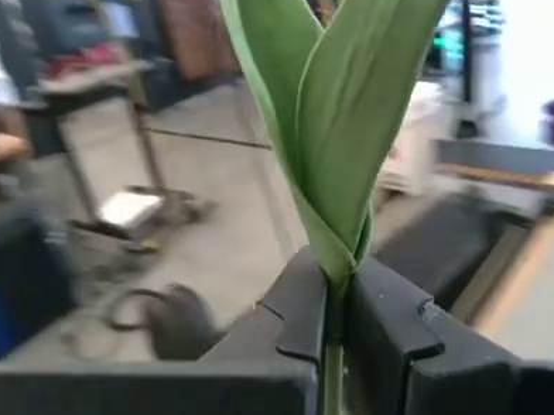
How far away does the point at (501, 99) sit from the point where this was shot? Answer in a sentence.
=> The camera is 3.75 metres from the point at (501, 99).
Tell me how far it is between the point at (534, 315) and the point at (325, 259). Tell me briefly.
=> Roughly 0.60 metres.
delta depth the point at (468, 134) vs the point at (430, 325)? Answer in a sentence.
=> The gap is 3.27 metres.
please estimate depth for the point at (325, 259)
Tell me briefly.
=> Close to 0.10 metres.
